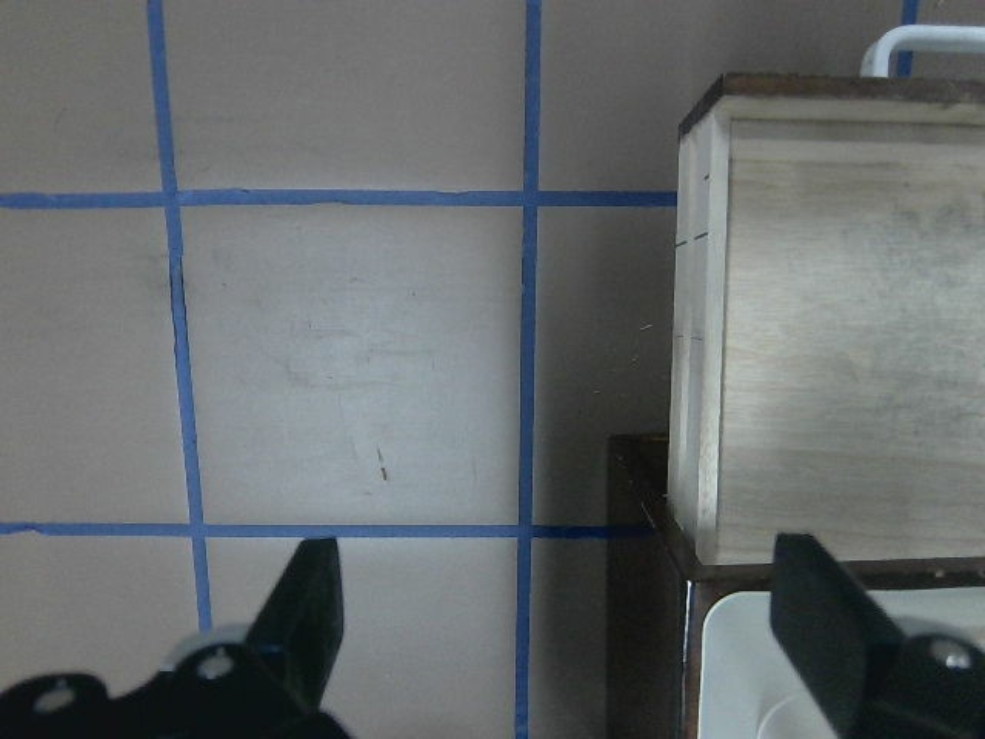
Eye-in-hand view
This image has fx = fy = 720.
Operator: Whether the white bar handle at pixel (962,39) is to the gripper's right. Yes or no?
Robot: yes
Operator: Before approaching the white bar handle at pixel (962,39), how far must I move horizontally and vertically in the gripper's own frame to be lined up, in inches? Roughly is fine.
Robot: 8 inches to the right, 6 inches up
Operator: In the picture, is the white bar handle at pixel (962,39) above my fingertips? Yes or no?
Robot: yes
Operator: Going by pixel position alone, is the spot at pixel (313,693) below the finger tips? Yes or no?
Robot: yes
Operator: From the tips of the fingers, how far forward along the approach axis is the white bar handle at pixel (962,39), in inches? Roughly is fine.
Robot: 9 inches
